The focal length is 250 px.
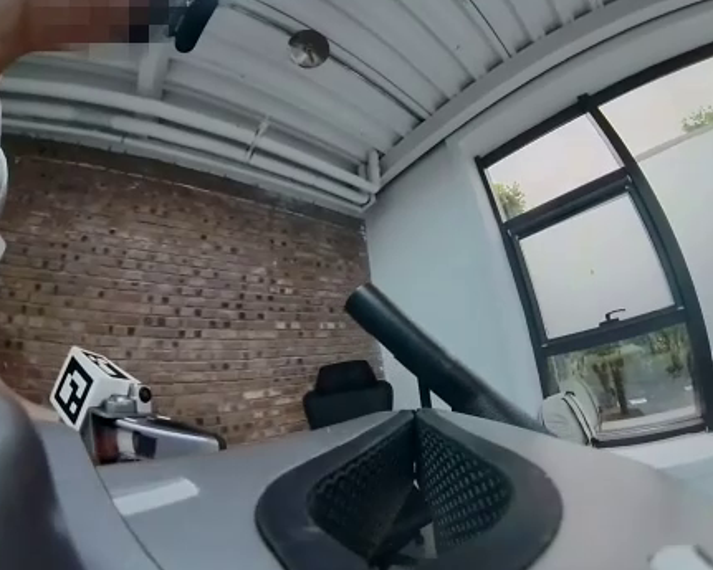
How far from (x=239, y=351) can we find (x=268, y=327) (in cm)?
23.3

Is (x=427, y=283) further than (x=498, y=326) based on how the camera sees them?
Yes

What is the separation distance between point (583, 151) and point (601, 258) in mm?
756

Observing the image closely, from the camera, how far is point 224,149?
4.740ft

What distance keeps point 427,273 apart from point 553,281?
84.3cm

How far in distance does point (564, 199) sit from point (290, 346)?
6.503 ft

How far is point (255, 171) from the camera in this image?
5.461ft

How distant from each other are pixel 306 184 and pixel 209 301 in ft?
3.516

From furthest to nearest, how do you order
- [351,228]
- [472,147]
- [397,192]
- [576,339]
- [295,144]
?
[351,228]
[397,192]
[295,144]
[472,147]
[576,339]

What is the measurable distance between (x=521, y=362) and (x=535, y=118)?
5.527 ft

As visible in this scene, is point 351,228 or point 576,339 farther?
point 351,228

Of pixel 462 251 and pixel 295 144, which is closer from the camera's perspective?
pixel 462 251

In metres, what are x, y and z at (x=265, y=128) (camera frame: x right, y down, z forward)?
(-0.593, -0.951, 1.409)

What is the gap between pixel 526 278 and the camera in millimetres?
1324

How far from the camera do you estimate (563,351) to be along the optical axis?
109.8 cm

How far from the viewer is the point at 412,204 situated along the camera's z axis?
190.7 cm

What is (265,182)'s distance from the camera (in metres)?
1.833

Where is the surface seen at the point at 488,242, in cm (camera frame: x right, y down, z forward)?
(77.2, -26.2, 132.2)

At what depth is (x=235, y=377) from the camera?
138.3 cm

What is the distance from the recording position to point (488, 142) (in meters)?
1.548

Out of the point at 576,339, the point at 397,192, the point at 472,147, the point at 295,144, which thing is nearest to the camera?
the point at 576,339

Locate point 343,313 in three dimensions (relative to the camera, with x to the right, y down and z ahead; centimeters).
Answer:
(-10.5, 21.6, 194.5)

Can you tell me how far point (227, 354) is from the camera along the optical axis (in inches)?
55.13
